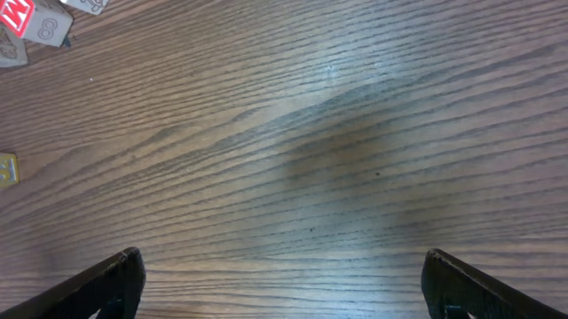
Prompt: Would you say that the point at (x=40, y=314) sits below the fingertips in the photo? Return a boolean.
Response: True.

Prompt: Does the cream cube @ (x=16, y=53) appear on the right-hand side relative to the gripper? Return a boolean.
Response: False

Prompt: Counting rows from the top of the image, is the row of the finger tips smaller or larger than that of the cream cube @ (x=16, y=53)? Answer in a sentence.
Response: The row number is larger for the finger tips.

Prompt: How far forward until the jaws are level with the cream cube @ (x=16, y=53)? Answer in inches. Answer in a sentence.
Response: The remaining forward travel before the fingers are even with the cream cube @ (x=16, y=53) is 7.8 in.

